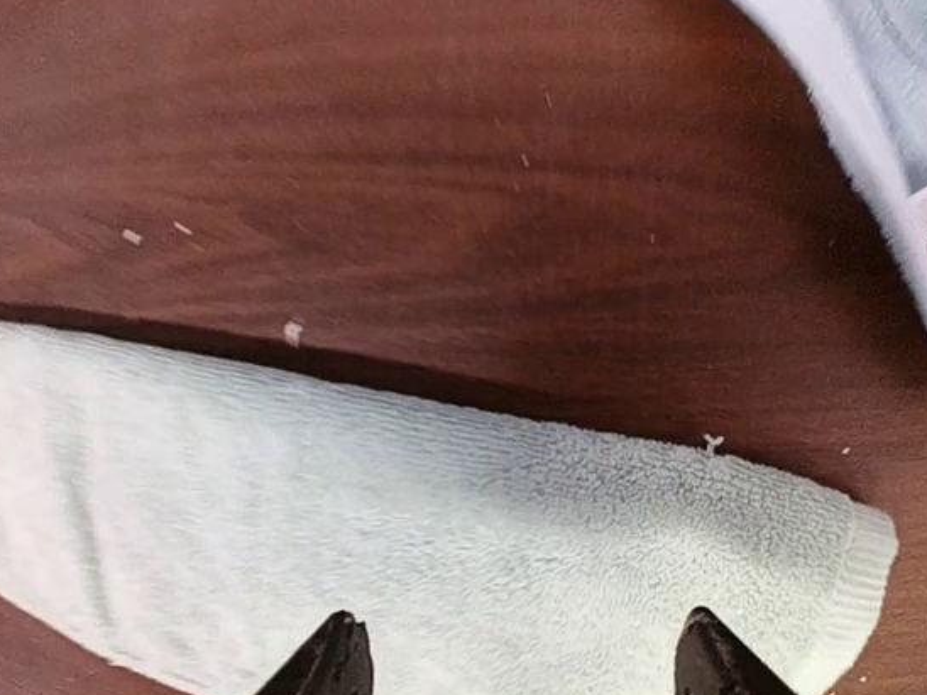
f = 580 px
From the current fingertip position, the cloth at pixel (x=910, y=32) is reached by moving 10.5 cm right, 11.6 cm up and 7.3 cm forward.
